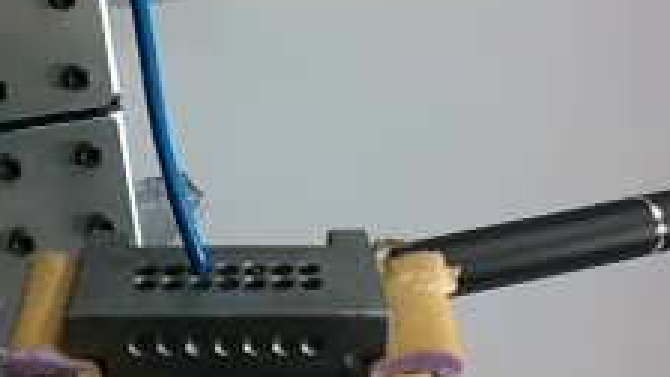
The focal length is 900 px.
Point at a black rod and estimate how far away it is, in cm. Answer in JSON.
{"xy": [638, 219], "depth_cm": 44.3}
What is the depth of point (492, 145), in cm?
42.2
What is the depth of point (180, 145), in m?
0.387
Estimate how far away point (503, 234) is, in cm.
43.2
